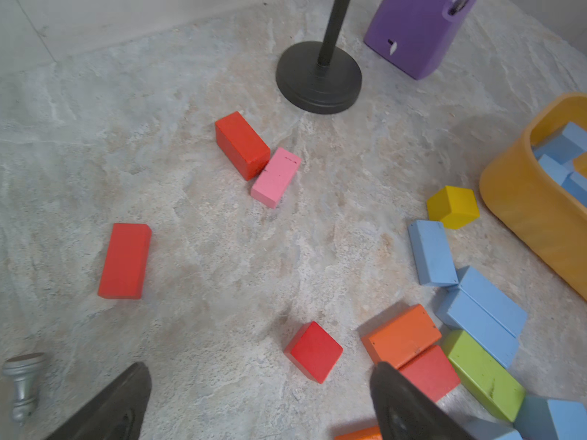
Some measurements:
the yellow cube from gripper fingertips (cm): 24
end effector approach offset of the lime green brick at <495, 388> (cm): 6
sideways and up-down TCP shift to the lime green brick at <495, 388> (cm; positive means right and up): (+18, -10)
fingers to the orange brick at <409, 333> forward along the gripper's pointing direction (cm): 8
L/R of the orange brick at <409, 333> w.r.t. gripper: right
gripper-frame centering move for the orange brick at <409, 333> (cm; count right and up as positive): (+12, -7)
